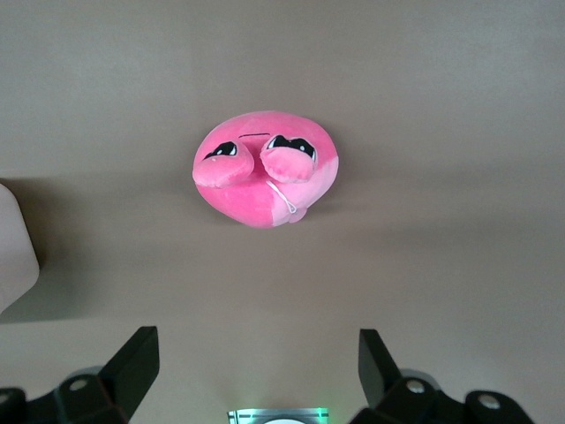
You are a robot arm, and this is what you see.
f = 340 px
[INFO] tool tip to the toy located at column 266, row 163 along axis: 172 mm
